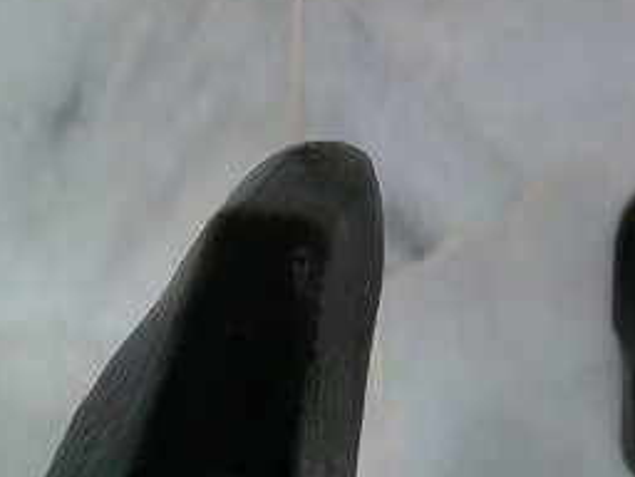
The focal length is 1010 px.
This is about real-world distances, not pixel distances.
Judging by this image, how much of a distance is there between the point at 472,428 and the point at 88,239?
297 millimetres

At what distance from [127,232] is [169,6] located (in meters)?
0.16

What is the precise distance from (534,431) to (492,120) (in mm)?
210

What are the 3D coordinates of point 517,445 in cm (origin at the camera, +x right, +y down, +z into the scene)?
(13.5, 13.9, 68.6)

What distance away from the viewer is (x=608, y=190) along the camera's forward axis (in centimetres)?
66.4

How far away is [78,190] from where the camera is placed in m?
0.74

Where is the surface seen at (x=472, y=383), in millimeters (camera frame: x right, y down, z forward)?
(106, 98, 690)

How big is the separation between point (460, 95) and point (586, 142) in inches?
3.63

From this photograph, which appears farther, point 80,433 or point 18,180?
point 18,180

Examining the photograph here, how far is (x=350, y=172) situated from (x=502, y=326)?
60.3 cm

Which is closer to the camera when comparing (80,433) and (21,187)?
(80,433)

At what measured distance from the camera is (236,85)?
70.8 centimetres

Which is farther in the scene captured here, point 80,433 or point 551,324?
point 551,324

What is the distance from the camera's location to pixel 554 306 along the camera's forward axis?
0.68 meters

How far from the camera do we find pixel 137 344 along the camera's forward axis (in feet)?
0.23

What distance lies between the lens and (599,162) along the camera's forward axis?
0.66 metres

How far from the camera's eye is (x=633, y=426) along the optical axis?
62.3 cm

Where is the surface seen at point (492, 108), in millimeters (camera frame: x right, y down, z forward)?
(119, -88, 674)

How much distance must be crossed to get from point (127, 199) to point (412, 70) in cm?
21.9

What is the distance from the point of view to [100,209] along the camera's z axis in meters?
0.74

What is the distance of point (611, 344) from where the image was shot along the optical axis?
2.196 feet
